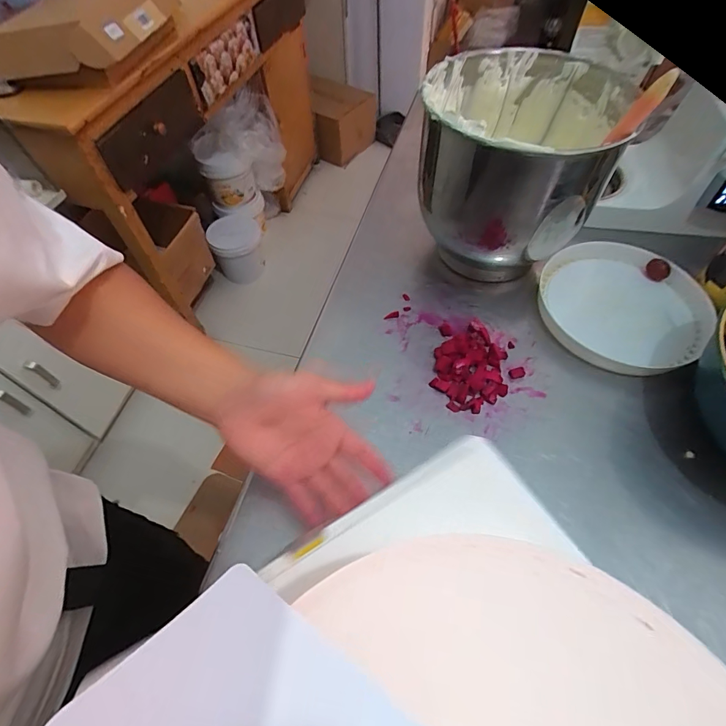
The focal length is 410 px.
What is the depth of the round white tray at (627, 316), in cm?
53.3
